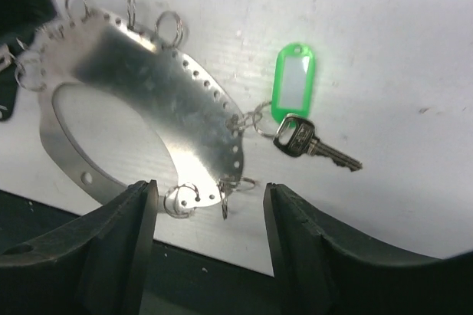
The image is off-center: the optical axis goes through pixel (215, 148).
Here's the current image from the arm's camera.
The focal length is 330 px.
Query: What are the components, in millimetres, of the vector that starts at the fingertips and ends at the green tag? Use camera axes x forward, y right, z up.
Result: (41, 49, 69)
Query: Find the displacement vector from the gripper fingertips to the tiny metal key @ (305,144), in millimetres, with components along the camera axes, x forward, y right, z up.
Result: (48, 56, 20)
